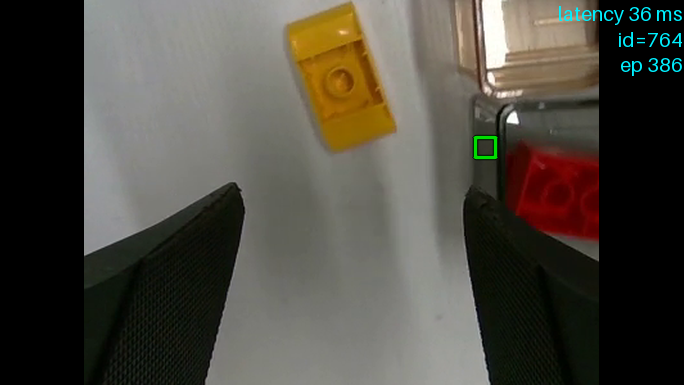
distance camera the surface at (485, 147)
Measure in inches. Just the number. 9.6
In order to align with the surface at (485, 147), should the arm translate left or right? right
